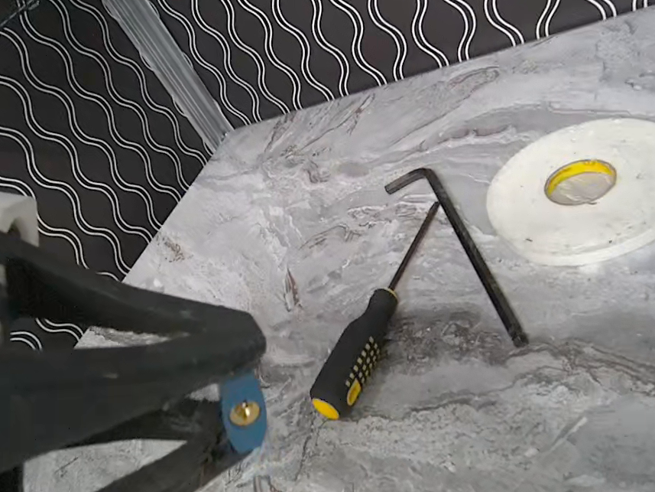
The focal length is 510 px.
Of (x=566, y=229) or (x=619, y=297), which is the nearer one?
(x=619, y=297)

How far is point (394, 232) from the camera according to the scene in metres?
0.43

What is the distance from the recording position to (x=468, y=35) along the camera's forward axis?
58.7cm

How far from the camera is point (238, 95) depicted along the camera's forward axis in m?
0.78

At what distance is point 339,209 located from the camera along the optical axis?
490 millimetres

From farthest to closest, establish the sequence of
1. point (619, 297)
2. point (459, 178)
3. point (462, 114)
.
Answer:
point (462, 114) → point (459, 178) → point (619, 297)

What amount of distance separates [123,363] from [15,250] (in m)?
0.04

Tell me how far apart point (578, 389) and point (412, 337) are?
10.3 centimetres

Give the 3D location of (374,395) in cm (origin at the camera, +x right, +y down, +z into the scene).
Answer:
(2.8, 9.0, 32.9)

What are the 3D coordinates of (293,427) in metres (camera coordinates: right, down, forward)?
(-0.024, 0.115, 0.342)

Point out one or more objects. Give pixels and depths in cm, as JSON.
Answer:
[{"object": "keyhole", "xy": [244, 410], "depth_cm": 13.5}]

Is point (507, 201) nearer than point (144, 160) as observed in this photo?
Yes

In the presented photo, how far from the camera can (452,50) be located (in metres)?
0.60

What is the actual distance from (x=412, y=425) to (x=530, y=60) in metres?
0.35

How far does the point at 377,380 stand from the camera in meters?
0.34

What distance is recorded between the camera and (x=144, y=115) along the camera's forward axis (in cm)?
74.4

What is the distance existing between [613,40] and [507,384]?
1.038 feet

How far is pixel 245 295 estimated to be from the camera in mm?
470
